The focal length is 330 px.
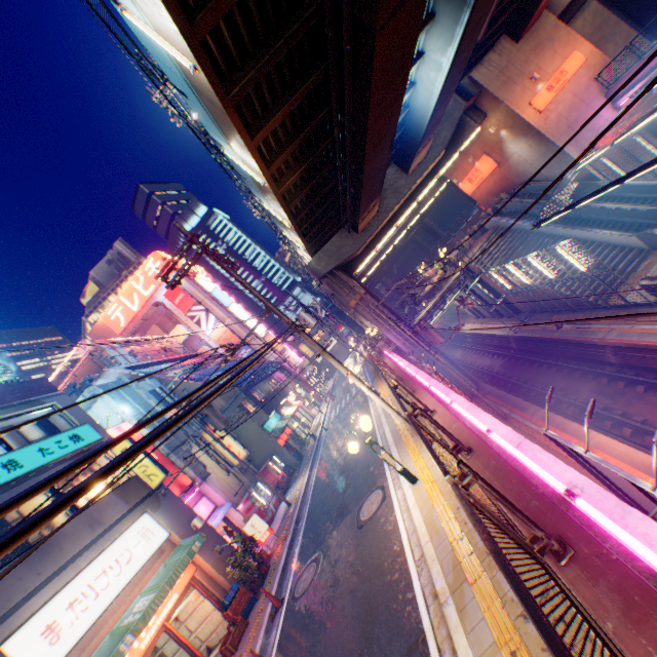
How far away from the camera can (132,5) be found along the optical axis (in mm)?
5832

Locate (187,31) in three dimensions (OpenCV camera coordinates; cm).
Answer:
(-237, -499, 552)

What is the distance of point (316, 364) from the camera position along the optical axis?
7238cm

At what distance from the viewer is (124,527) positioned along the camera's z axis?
11594 mm

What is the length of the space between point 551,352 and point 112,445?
25542 millimetres

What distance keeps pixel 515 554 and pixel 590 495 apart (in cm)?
145

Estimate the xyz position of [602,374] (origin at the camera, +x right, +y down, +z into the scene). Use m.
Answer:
(13.68, 2.28, 16.42)

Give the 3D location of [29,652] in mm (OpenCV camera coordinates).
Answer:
(-7010, 7587, 7695)

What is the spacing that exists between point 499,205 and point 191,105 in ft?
87.2

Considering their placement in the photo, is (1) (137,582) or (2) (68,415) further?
(2) (68,415)

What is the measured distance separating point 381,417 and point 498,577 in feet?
36.1

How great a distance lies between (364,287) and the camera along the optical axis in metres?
25.1

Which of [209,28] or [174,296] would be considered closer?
[209,28]

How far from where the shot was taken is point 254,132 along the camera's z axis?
9141mm

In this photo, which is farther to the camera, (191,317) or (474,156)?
(191,317)

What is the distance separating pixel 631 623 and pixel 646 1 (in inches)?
1556

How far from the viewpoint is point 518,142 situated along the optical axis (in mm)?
24344

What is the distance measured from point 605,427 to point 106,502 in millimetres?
20276

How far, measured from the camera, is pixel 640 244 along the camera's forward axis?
18453 mm

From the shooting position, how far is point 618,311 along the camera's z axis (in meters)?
17.0

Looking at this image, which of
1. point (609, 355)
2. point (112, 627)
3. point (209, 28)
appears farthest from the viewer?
point (609, 355)

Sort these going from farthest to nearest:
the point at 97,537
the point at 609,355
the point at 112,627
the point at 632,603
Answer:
1. the point at 609,355
2. the point at 97,537
3. the point at 112,627
4. the point at 632,603

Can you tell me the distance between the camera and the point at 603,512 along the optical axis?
398cm
